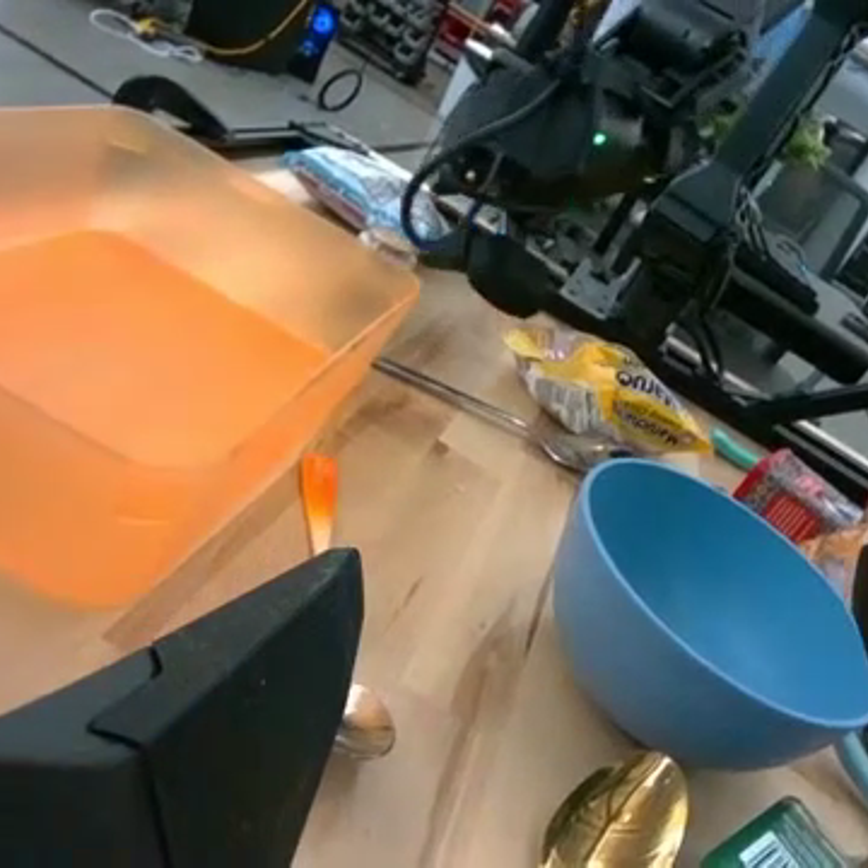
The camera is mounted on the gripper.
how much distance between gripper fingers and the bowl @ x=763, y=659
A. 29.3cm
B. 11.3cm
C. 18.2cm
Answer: A. 29.3cm
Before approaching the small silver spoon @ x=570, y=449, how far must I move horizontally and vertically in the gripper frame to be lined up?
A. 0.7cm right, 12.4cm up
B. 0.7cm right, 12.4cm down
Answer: B. 0.7cm right, 12.4cm down
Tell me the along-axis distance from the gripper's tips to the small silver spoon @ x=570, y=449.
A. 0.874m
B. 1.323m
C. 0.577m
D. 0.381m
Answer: D. 0.381m
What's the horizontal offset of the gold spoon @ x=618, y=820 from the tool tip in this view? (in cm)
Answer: 1.4cm right
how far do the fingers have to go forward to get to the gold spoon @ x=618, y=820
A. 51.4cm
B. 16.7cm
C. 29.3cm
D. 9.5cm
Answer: D. 9.5cm
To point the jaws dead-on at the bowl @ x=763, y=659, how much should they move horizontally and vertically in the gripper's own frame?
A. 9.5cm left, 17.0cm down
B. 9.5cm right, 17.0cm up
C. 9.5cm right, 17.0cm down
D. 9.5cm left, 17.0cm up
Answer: C. 9.5cm right, 17.0cm down
